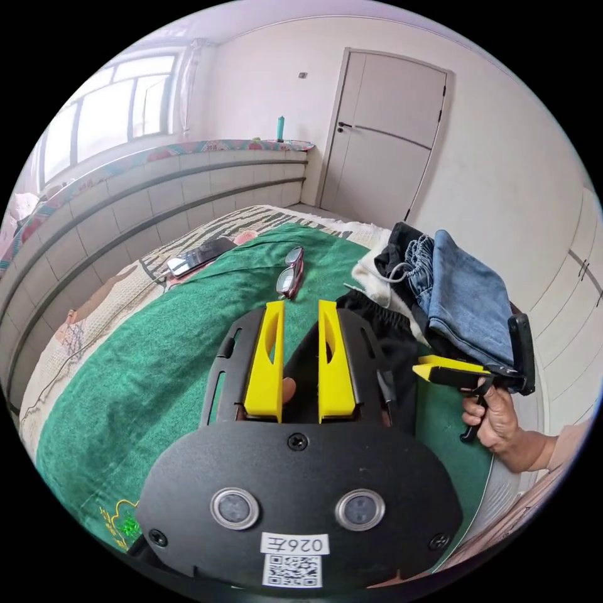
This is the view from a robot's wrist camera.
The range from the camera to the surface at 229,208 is 1284 mm.
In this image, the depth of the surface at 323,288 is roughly 391 mm.
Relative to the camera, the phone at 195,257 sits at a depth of 410 mm.
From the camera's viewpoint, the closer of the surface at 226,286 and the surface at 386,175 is the surface at 226,286.
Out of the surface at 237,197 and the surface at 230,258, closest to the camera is the surface at 230,258.
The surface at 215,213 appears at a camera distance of 1189 mm.
